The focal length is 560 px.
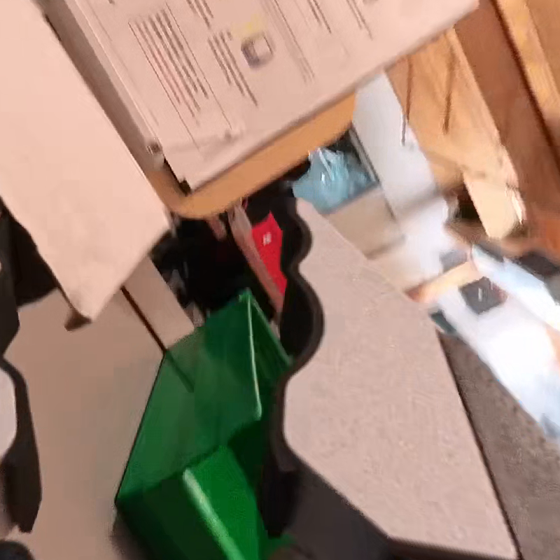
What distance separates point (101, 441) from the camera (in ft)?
1.126

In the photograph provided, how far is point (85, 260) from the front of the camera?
127 mm

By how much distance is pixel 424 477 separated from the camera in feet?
0.247

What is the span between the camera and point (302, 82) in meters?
0.540

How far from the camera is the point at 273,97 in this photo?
52.5 centimetres

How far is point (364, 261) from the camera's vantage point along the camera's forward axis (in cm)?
11.4
